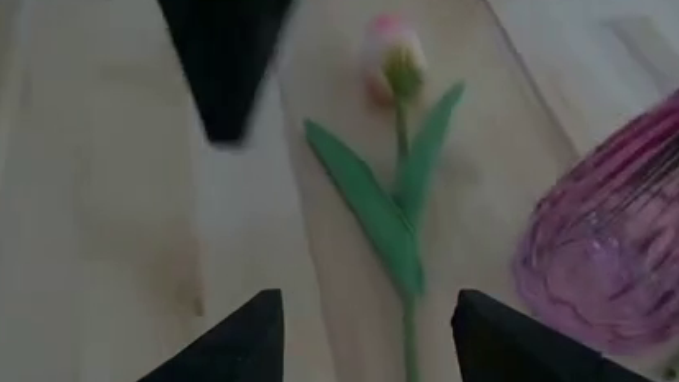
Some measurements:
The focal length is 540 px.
Question: how much to move the arm left or right and up or down so it lines up with the pink bud at pixel (391, 38)
Reply in plain English.
Answer: Move 2.6 centimeters right and 4.6 centimeters up to align with the pink bud at pixel (391, 38).

